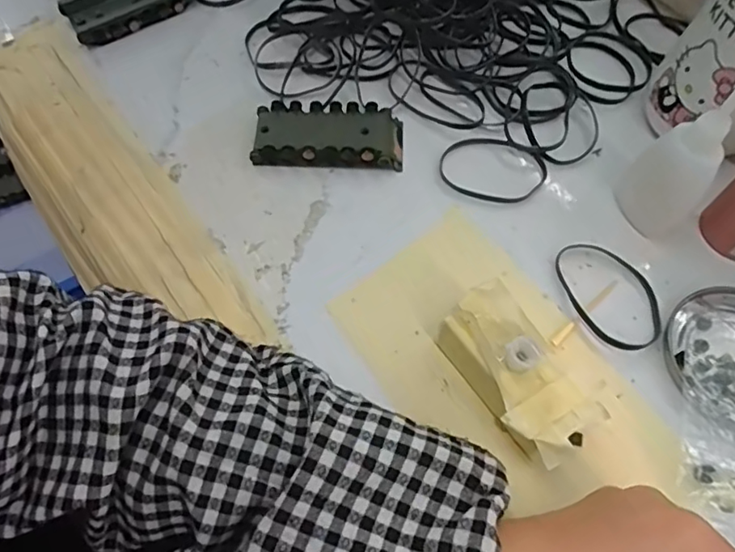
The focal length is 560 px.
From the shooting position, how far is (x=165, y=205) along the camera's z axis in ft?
1.143

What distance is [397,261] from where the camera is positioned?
1.099ft

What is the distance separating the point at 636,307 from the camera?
328 millimetres

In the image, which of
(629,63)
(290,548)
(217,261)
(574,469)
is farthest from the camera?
(629,63)

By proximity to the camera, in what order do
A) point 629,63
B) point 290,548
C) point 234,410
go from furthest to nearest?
point 629,63
point 234,410
point 290,548

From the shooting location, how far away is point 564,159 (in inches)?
14.66

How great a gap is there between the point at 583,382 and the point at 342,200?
0.176 metres

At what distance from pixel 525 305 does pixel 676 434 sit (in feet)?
0.315

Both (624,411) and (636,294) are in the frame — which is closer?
(624,411)

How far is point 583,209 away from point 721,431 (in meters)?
0.144

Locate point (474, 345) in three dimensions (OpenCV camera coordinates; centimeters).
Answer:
(5.2, 3.4, 28.0)

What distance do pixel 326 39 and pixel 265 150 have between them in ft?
0.373

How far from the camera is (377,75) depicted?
1.315 feet

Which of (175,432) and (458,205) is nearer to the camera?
(175,432)

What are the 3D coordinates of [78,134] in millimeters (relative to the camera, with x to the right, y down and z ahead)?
(-193, -94, 369)

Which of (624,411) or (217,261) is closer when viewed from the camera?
(624,411)

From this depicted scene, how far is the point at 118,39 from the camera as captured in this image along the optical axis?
16.31 inches

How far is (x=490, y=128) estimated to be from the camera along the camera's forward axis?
38.1 cm

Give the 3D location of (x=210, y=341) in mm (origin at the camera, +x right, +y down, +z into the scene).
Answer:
(-72, 30, 256)

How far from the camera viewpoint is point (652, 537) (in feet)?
0.699

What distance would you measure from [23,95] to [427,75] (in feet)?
0.939

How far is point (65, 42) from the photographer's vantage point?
1.348 feet

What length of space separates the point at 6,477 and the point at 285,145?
233 mm
